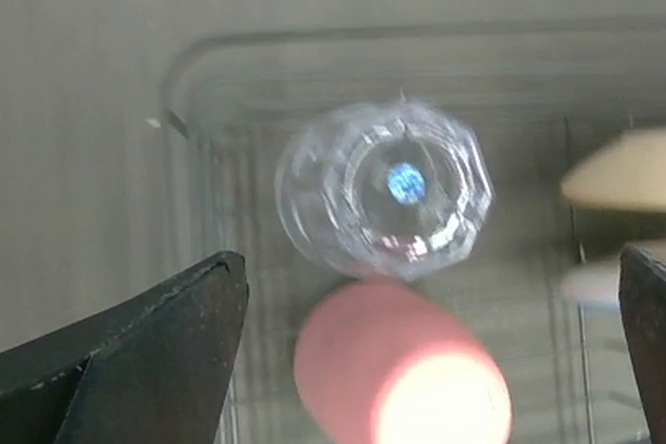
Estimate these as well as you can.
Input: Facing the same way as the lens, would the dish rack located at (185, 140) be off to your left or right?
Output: left
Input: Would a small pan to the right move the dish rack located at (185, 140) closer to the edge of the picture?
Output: yes
